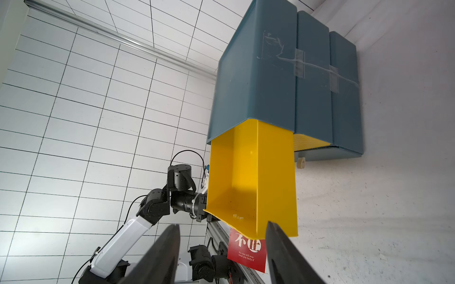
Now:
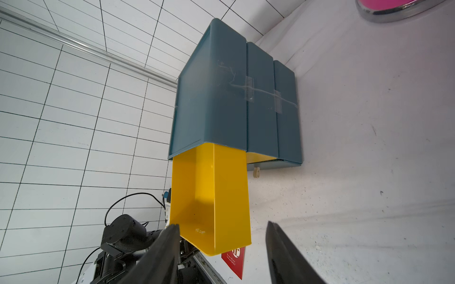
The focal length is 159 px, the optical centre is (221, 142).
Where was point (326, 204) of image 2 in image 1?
[398, 204]
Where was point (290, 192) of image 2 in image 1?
[344, 188]
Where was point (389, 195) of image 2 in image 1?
out of view
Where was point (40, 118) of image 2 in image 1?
[102, 107]
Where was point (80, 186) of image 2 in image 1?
[131, 168]
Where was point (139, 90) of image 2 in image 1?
[180, 82]
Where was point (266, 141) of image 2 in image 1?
[318, 123]
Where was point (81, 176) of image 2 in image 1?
[131, 159]
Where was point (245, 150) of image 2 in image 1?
[293, 131]
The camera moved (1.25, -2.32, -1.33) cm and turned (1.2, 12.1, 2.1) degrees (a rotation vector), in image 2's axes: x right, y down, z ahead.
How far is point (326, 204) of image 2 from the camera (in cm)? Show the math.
Match in image 1: (398, 204)
Lens distortion: small
Without the rotation = (398, 204) rotated by (-1.2, -12.1, -2.1) degrees = (339, 192)
Disparity in x = 339 - 326 = 13 px
Pixels from centre = 339 - 221 = 118 px
Depth = (focal length * move right - pixels from centre * move ahead) / disparity = (159 * 1.25 - 118 * (-1.33)) / 13 = (198.75 - (-156.94)) / 13 = 355.69 / 13 = 27.4 cm
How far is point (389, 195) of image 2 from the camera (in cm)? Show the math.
Match in image 1: out of view, so can't triangulate
Depth by eye: about 21.7 cm
